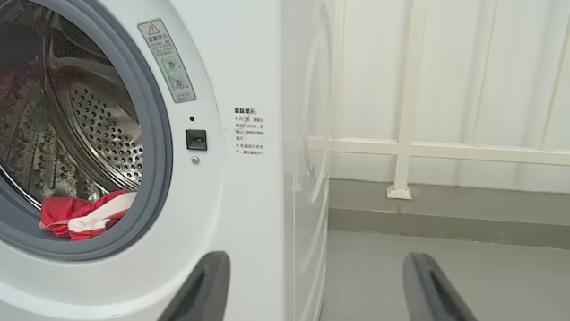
### Which object has the greater depth, the surface at x=455, y=267 or the surface at x=285, y=314?
That's the surface at x=455, y=267.

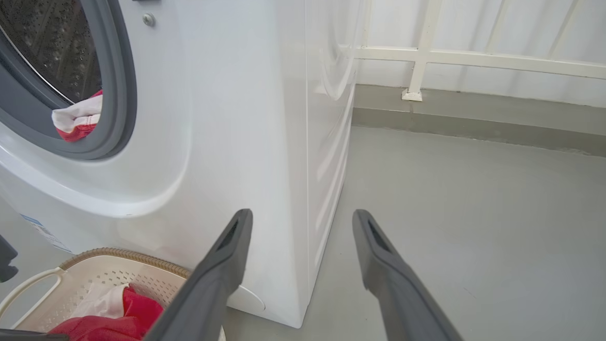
### Which object has the greater depth, the surface at x=121, y=151 or the surface at x=282, y=112?
That's the surface at x=121, y=151.

